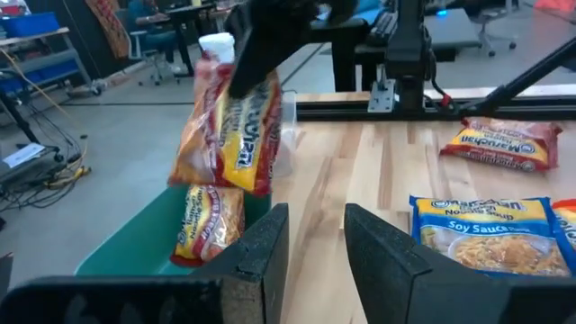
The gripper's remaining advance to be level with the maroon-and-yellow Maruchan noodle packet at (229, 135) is 15 cm.
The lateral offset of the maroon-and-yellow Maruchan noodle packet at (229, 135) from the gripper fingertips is 6 cm left.
